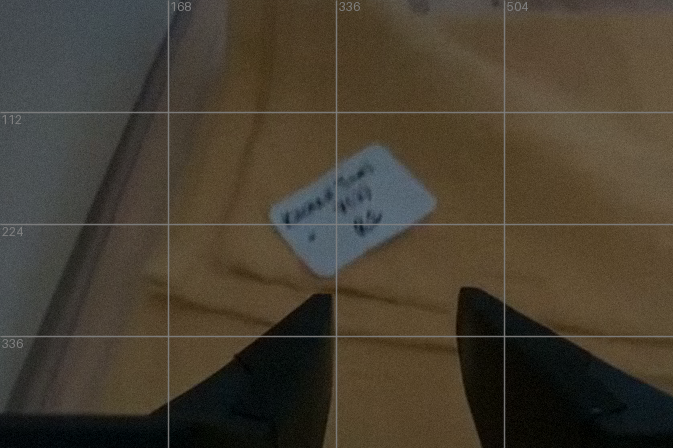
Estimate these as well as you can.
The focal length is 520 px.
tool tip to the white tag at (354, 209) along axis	7.7 cm
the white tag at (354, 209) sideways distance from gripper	left 0.9 cm
